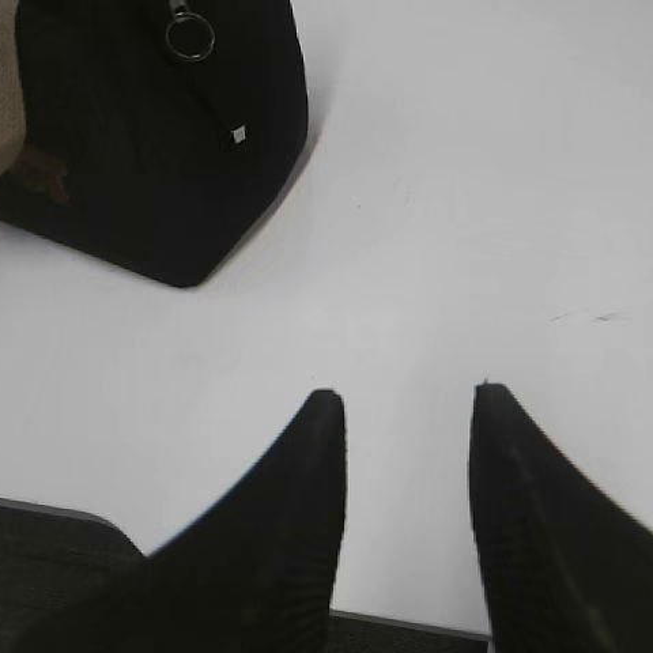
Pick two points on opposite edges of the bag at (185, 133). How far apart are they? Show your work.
Actual size ≈ 17.0 cm
Edges: (25, 101), (300, 157)
Apparent size = sqrt((300 - 25)^2 + (157 - 101)^2) = 281 px
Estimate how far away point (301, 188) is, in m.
0.457
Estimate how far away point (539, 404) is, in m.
0.374
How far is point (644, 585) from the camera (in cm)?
6.5
